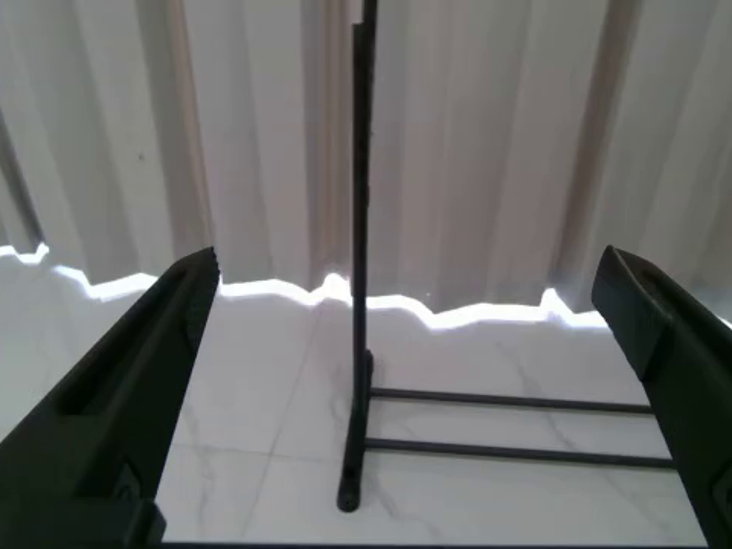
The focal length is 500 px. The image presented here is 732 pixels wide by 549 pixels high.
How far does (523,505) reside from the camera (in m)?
0.88

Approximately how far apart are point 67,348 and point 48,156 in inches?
18.15

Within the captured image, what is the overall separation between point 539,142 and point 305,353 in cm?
71.5

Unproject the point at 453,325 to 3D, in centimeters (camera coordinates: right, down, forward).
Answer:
(22.6, 13.4, 129.3)

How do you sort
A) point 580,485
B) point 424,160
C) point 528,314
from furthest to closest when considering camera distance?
point 528,314
point 424,160
point 580,485

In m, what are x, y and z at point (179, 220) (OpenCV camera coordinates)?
(-0.464, -0.133, 1.225)

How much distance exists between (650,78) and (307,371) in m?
0.95

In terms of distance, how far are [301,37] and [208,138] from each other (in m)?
0.30

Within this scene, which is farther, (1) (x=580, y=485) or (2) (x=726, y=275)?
(2) (x=726, y=275)

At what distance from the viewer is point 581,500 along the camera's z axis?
0.89 meters

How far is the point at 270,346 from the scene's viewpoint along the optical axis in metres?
1.23

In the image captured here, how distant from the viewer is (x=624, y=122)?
102.0 cm

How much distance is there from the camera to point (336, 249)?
1231 millimetres

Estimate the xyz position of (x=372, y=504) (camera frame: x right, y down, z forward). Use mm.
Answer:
(11, 408, 875)

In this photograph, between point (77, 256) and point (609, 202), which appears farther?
point (77, 256)

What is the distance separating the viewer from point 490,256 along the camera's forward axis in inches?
45.55

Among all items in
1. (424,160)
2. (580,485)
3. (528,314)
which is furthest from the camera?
(528,314)

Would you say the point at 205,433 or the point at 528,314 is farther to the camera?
the point at 528,314

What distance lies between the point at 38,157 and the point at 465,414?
1123 mm

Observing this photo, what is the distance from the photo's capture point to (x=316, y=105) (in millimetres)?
1076

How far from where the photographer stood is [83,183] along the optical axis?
115.0cm

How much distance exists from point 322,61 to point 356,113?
40.0 cm

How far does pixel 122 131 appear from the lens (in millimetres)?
1103
